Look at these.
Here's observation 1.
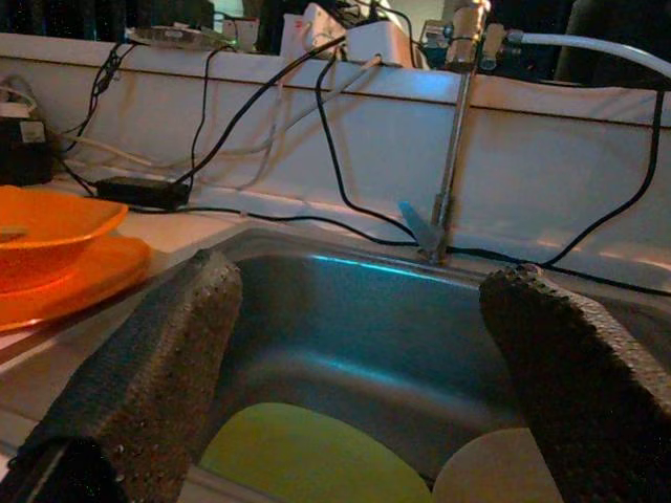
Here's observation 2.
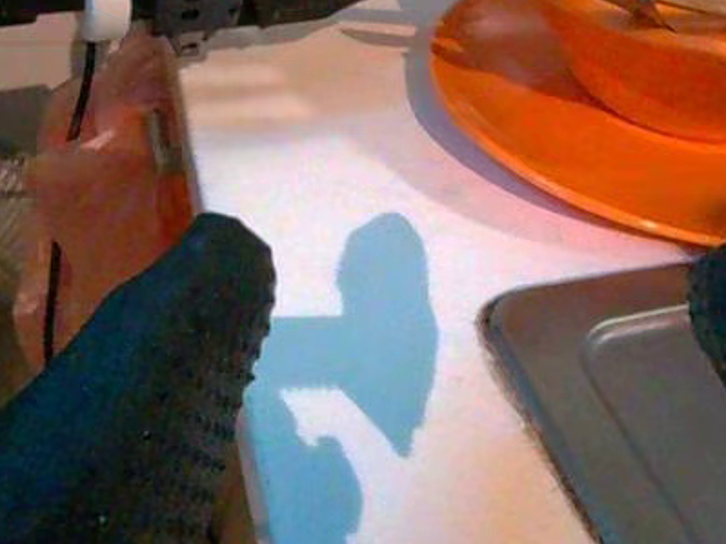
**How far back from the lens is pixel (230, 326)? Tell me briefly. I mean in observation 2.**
Roughly 3.6 inches.

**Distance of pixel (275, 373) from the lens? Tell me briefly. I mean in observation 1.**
Roughly 21.7 inches from the viewpoint.

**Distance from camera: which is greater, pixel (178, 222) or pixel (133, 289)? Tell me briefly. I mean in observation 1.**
pixel (178, 222)

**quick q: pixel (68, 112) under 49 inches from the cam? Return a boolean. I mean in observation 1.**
true

